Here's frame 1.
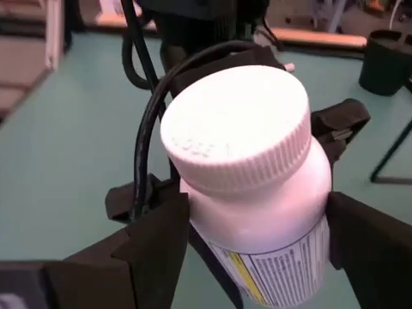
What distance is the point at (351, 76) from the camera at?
Around 54.1cm
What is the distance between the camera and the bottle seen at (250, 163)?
Around 7.3cm
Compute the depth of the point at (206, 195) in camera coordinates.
Around 8.8cm
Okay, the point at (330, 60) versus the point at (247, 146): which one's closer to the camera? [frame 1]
The point at (247, 146)
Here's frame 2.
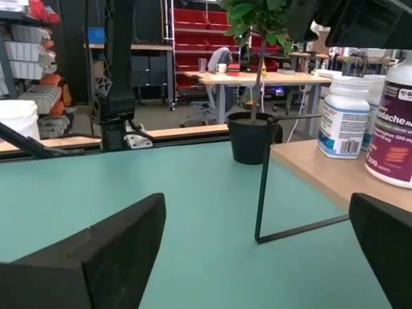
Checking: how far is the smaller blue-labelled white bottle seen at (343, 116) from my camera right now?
Around 26.8cm
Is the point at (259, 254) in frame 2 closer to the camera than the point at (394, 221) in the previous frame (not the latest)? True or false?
False
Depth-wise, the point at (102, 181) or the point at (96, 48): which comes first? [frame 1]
The point at (102, 181)
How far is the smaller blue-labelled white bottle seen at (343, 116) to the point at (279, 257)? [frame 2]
Around 19.5cm
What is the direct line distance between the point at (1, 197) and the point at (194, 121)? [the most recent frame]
Around 303.2cm
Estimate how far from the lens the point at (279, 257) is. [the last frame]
Around 34.9cm
